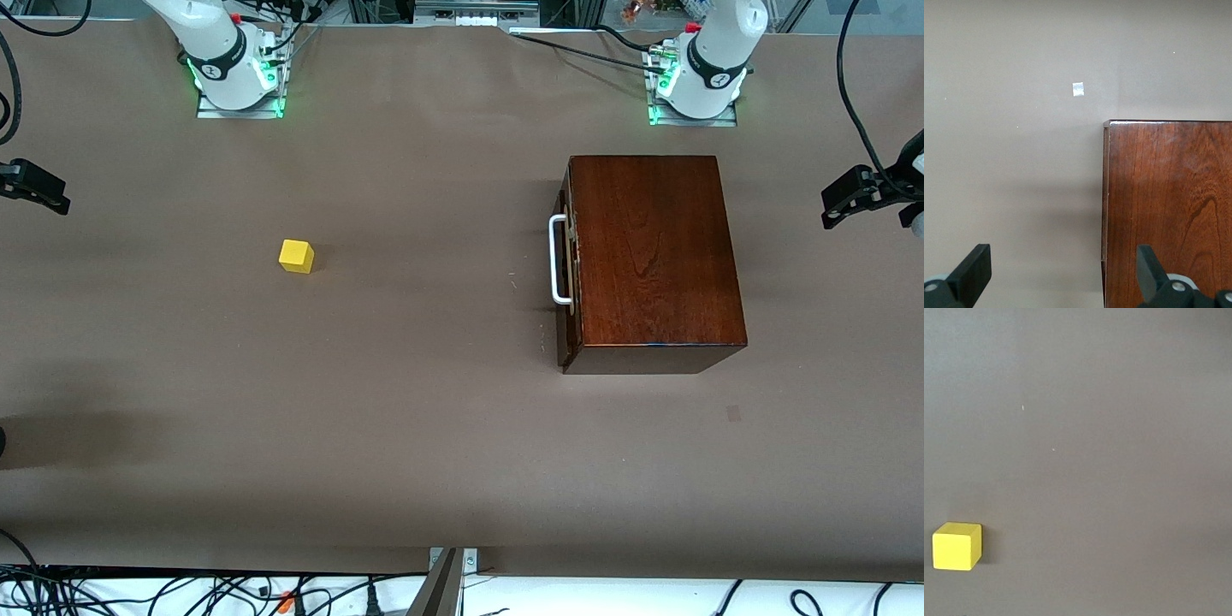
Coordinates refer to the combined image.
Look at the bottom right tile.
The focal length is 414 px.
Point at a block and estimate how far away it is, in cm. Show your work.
Location: (955, 547)
Opposite edges: (931, 546), (981, 546)
Span in the image = 981 − 931 = 50 px
Real span ≈ 6.4 cm
Distance from the camera = focal length × real span ÷ span in the image = 414 × 6.4 ÷ 50 = 53.0 cm
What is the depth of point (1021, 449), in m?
0.557
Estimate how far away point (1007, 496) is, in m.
0.570
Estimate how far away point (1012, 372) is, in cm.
53.6
